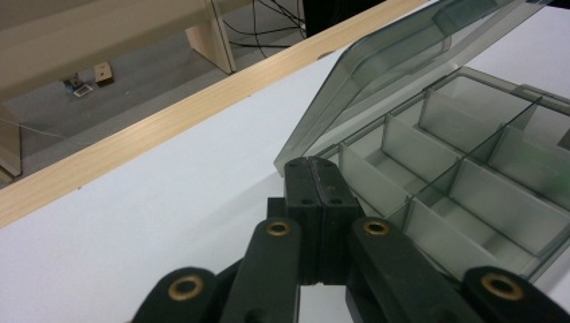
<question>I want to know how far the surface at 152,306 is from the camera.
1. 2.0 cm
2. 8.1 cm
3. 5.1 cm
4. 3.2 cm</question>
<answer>3. 5.1 cm</answer>
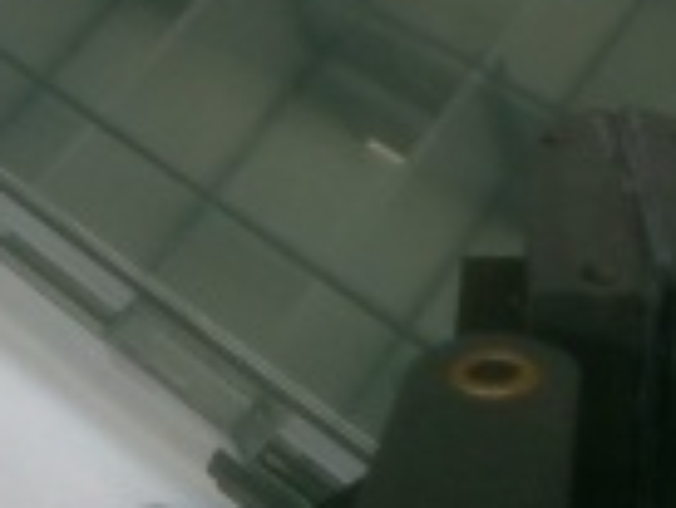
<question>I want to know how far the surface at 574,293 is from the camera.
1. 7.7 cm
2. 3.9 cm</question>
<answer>1. 7.7 cm</answer>
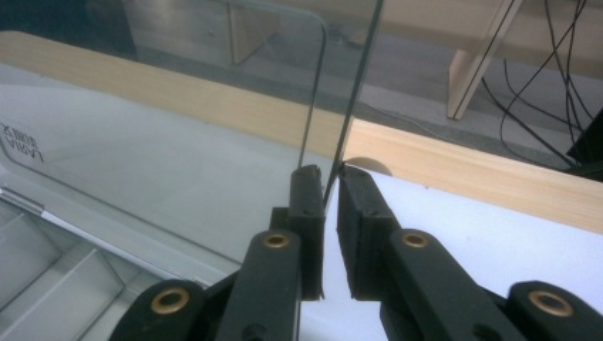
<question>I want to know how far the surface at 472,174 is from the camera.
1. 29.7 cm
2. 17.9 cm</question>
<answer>1. 29.7 cm</answer>
